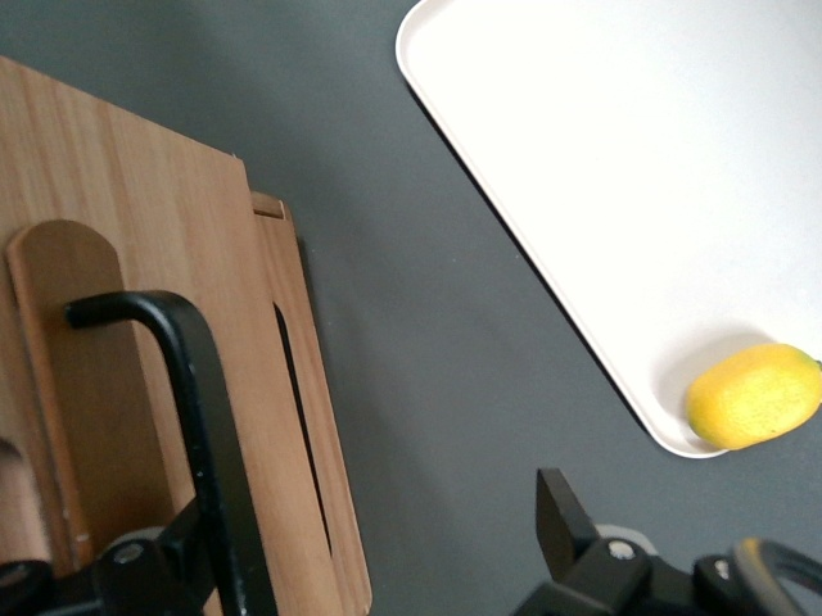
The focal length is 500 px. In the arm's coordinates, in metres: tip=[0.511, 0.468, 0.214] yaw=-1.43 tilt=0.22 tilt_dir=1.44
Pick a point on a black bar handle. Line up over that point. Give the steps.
Black bar handle: pixel (177, 326)
Spot straight below the gripper: (471, 356)
Offset right in the picture ≈ -0.037 m
Offset up in the picture ≈ 0.053 m
Picture right, in the arm's axes = (cos(yaw), sin(yaw)) = (cos(-1.43), sin(-1.43)) = (0.140, -0.990)
Picture up, in the arm's axes = (-sin(yaw), cos(yaw)) = (0.990, 0.140)
Move = offset right × picture right + offset up × picture up = -0.037 × (0.140, -0.990) + 0.053 × (0.990, 0.140) = (0.047, 0.044) m
New position = tip + move = (0.511, 0.468) + (0.047, 0.044) = (0.558, 0.512) m
Length of the move = √(0.047² + 0.044²) = 0.064 m
Already lined up (within 0.02 m)? 0.064 ≥ 0.02, so no
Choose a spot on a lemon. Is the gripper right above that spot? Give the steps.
Lemon: pixel (760, 392)
Spot straight below the gripper: (471, 356)
Offset right in the picture ≈ 0.180 m
Offset up in the picture ≈ -0.011 m
Picture right, in the arm's axes = (cos(yaw), sin(yaw)) = (cos(-1.43), sin(-1.43)) = (0.140, -0.990)
Picture up, in the arm's axes = (-sin(yaw), cos(yaw)) = (0.990, 0.140)
Move = offset right × picture right + offset up × picture up = 0.180 × (0.140, -0.990) + (-0.011) × (0.990, 0.140) = (0.014, -0.180) m
New position = tip + move = (0.511, 0.468) + (0.014, -0.180) = (0.525, 0.288) m
Length of the move = √(0.014² + (-0.180)²) = 0.181 m
Lined up (within 0.02 m)? 0.181 ≥ 0.02, so no
